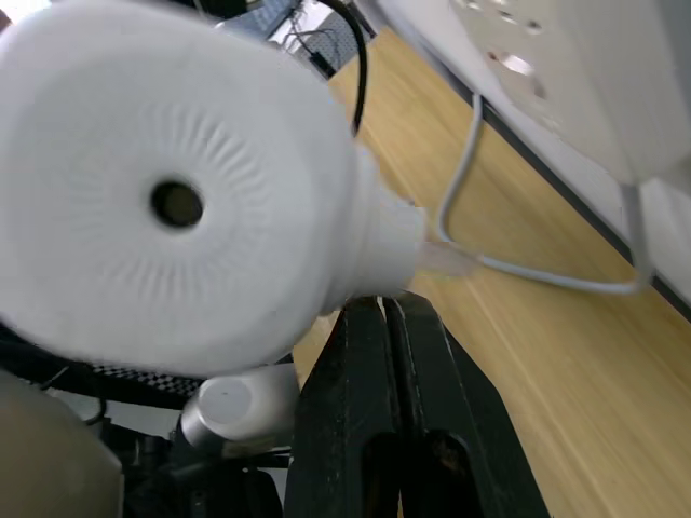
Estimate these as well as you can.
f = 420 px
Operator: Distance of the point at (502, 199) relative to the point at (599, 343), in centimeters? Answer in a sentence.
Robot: A straight line from the point at (599, 343) to the point at (502, 199) would be 14.4 cm long.
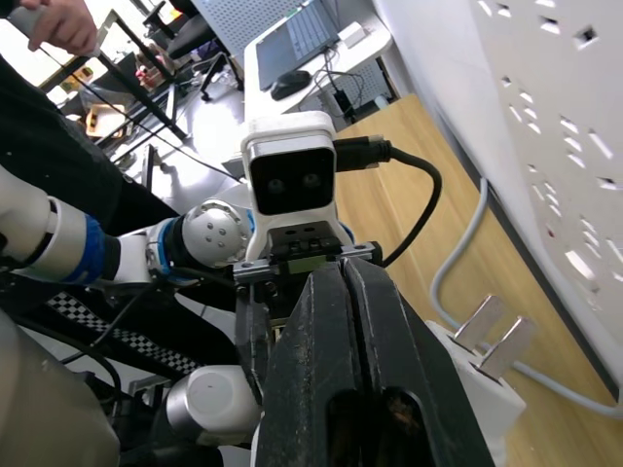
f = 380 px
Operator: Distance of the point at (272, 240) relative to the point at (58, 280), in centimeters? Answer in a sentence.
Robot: A straight line from the point at (58, 280) to the point at (272, 240) would be 21.0 cm long.
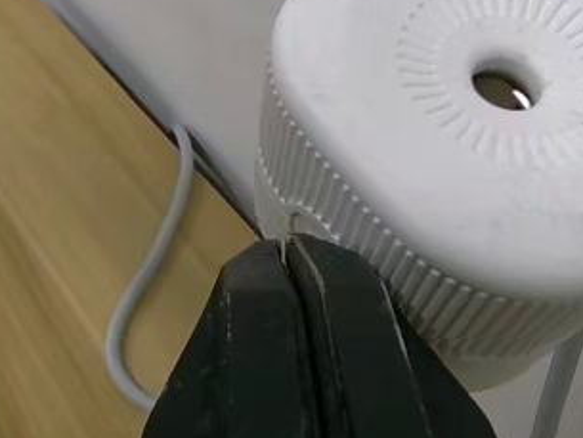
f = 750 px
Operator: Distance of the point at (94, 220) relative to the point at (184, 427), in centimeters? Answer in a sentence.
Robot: A straight line from the point at (184, 427) to the point at (94, 220) would be 35.6 cm long.
